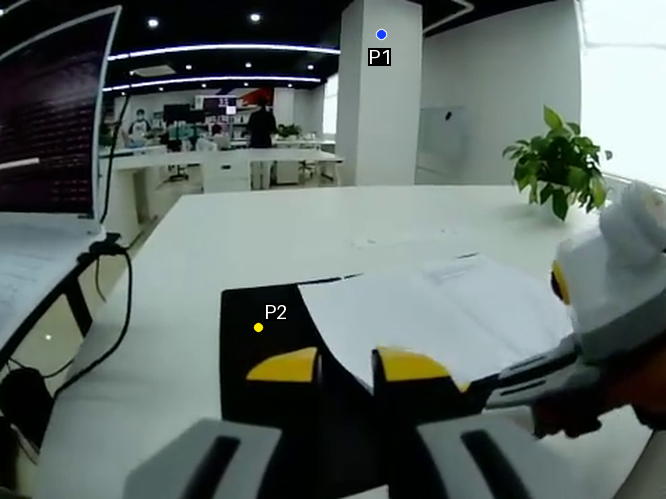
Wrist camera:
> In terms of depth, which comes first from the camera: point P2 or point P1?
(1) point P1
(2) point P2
(2) point P2
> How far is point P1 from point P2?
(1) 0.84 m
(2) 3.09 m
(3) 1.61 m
(2) 3.09 m
